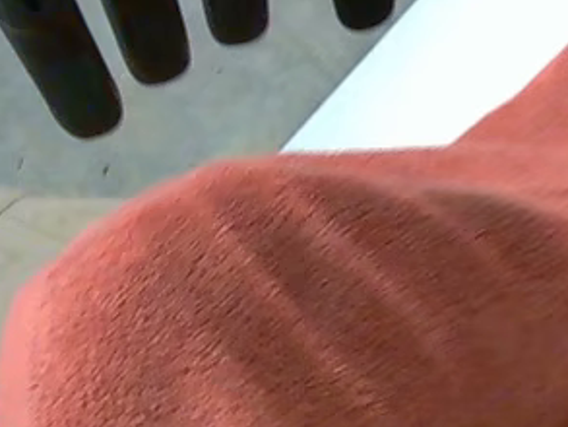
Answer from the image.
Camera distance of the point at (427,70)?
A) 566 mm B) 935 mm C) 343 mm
A) 566 mm

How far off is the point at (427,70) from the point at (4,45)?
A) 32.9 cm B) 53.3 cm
A) 32.9 cm

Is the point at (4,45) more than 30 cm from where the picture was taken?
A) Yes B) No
A) Yes

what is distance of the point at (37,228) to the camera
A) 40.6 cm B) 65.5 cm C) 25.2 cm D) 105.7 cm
A) 40.6 cm

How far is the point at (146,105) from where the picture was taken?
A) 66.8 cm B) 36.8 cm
A) 66.8 cm

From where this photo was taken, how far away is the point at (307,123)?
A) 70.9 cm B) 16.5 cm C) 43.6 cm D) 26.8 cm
A) 70.9 cm

